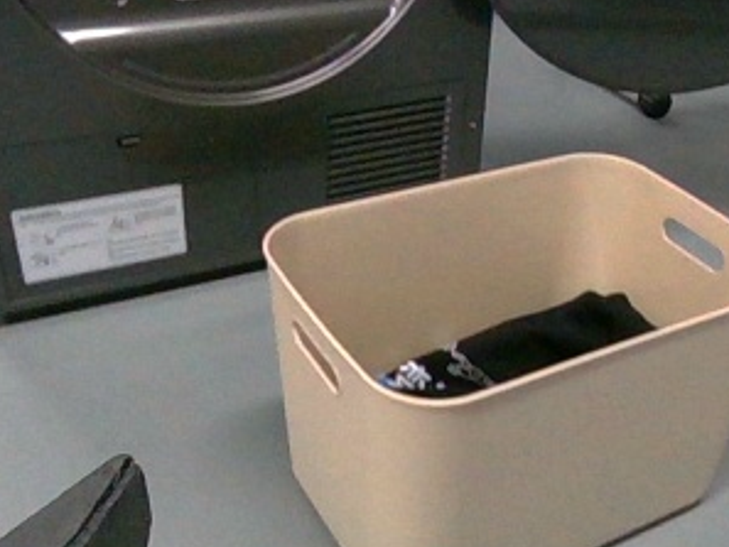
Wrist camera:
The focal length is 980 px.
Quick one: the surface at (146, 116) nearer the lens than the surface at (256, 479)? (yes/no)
No
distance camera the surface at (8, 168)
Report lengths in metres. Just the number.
1.013
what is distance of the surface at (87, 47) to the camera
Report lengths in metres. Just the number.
0.991
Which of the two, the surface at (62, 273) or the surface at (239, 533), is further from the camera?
surface at (62, 273)
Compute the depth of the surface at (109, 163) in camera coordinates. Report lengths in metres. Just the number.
1.047
